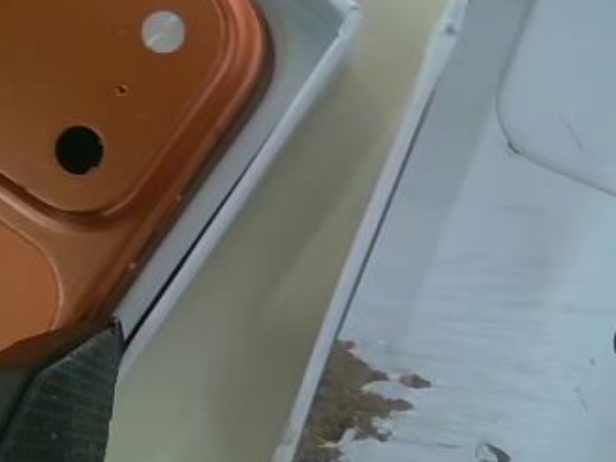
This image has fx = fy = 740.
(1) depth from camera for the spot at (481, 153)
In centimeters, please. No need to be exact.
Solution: 14cm.
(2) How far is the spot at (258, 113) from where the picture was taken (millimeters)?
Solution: 125mm.
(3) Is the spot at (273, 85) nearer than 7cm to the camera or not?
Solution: No.
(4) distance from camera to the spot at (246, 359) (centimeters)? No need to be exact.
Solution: 13cm.
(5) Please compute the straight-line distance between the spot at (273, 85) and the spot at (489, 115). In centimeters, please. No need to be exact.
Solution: 4cm.
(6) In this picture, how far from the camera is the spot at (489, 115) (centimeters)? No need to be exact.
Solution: 14cm.
